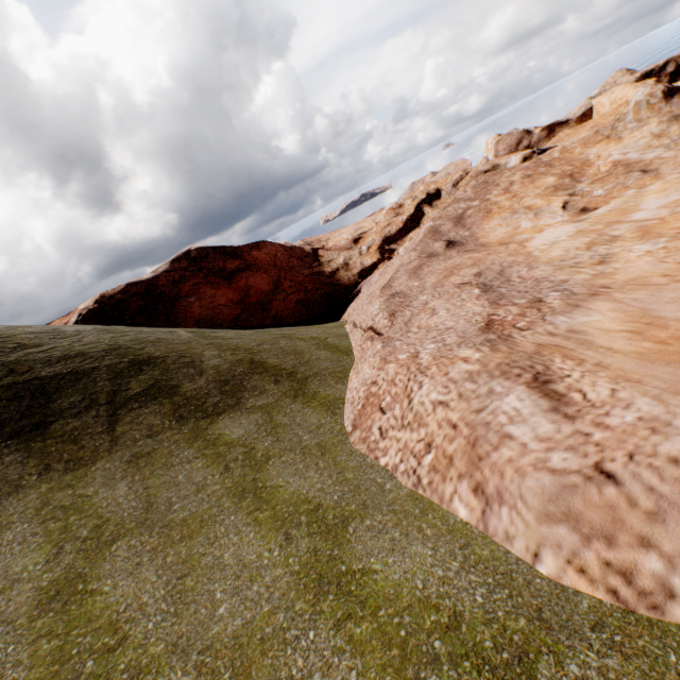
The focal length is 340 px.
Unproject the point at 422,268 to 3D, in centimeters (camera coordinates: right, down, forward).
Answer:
(410, -357, 1694)

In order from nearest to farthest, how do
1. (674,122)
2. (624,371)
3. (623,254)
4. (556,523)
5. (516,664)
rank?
(516,664) < (556,523) < (624,371) < (623,254) < (674,122)

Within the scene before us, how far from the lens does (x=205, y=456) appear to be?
8.53 meters

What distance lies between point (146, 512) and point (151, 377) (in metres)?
5.82

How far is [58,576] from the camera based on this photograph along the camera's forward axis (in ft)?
18.9

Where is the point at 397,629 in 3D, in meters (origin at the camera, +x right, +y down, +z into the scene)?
(0.64, 3.20, 3.75)

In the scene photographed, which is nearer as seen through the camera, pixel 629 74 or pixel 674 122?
pixel 674 122

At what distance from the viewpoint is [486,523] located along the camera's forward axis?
472 centimetres

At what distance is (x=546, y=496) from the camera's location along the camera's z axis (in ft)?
14.2

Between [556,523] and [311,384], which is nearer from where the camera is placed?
[556,523]

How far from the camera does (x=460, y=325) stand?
357 inches

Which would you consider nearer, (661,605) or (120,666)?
(661,605)

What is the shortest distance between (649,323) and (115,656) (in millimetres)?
10066

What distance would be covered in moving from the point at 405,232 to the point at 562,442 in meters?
35.5

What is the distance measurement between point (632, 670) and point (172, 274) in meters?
26.7

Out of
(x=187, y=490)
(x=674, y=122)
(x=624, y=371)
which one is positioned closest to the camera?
(x=624, y=371)

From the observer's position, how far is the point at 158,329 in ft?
56.9

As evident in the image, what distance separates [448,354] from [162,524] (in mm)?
6876

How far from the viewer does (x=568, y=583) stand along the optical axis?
12.3 ft

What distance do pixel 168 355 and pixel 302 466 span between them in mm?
8368

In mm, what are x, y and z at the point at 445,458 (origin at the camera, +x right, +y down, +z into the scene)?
(1816, 2035, 5840)

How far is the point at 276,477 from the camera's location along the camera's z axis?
7.35 meters

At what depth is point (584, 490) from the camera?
13.6 feet
